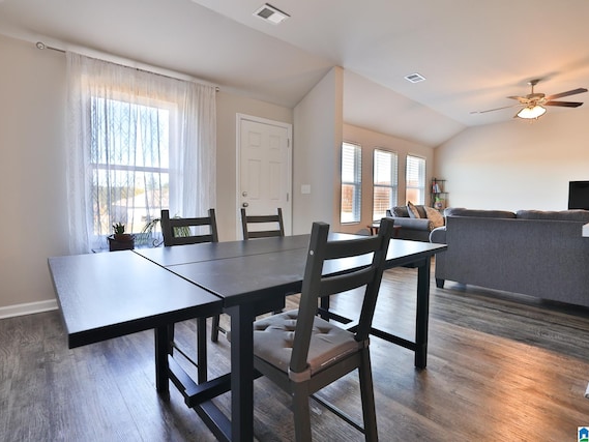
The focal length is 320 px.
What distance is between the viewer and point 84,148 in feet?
9.42

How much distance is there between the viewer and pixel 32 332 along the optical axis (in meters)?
2.38

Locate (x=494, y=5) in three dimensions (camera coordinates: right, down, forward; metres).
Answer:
(1.80, -1.94, 2.94)

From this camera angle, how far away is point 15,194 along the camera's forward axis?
2.68 meters

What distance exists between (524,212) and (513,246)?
357mm

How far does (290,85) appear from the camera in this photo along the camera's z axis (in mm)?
4168

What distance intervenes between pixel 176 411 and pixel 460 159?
8.00m

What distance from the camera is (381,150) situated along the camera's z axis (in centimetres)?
659

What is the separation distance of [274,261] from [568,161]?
24.1 ft

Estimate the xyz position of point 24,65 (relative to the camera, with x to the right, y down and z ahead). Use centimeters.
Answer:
(-232, -133, 267)

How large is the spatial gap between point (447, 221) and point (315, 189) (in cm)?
164

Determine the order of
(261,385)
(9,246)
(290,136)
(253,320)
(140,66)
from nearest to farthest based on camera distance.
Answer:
(253,320), (261,385), (9,246), (140,66), (290,136)

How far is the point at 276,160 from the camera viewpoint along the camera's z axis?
14.6 feet

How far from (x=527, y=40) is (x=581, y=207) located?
13.2 ft

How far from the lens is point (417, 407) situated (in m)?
1.61

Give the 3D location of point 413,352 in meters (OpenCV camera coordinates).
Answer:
(0.81, 0.89, 2.19)

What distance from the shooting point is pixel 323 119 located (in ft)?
13.7

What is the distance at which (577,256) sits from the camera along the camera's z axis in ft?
9.26

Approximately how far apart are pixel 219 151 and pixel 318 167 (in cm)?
129

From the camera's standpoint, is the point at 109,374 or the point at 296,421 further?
the point at 109,374

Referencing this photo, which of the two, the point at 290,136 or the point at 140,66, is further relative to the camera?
the point at 290,136

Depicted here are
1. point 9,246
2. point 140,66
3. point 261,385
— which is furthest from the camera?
point 140,66

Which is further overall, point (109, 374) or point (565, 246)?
point (565, 246)
